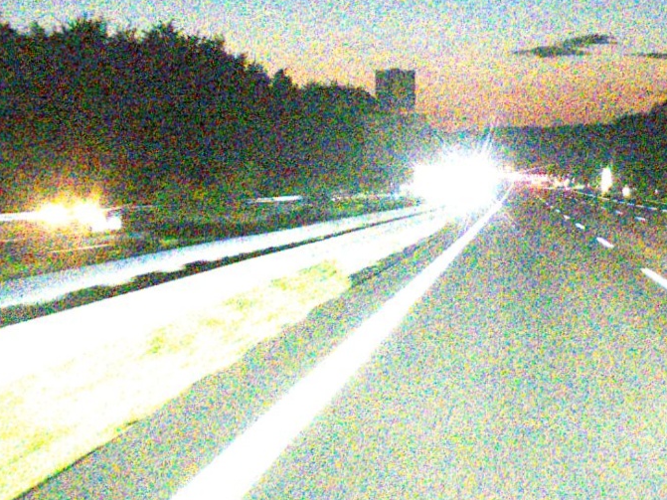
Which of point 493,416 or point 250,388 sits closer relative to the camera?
point 493,416

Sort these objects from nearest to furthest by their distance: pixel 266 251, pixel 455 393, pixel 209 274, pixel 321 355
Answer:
pixel 455 393, pixel 321 355, pixel 209 274, pixel 266 251

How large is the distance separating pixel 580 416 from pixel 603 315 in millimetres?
8288

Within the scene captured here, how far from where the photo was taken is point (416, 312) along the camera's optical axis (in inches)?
776

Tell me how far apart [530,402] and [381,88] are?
151 feet

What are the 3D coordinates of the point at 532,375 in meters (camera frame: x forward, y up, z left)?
(12.95, -0.97, -1.60)

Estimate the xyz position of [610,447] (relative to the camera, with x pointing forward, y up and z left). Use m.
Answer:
(9.42, -1.12, -1.63)

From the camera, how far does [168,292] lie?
43.8ft

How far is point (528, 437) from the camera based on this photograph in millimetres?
9909

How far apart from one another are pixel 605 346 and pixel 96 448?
696 cm

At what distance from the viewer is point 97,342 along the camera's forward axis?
11201mm

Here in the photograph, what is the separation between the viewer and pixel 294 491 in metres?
8.23

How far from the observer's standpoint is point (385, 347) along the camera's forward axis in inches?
600

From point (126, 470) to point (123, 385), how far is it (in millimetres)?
2075

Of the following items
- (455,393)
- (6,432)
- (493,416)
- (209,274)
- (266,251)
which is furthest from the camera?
(266,251)

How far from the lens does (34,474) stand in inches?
333

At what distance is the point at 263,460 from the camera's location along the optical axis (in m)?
9.11

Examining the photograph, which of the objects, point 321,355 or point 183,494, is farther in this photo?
point 321,355

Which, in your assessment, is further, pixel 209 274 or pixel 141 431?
pixel 209 274

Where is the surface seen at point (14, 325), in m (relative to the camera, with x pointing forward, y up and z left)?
(10.74, -0.46, 2.04)

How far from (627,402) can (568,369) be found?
202cm

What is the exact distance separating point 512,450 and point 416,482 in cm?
114

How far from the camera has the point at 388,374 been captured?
13.3m
